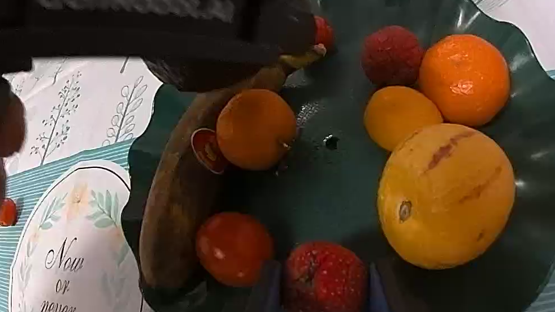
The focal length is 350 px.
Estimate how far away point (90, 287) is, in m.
0.189
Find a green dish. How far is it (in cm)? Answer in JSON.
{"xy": [321, 194], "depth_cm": 16.7}
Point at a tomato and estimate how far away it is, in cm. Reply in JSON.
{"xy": [233, 245], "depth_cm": 14.2}
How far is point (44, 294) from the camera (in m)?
0.197
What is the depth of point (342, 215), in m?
0.160
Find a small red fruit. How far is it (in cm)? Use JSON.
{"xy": [324, 288], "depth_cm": 10.7}
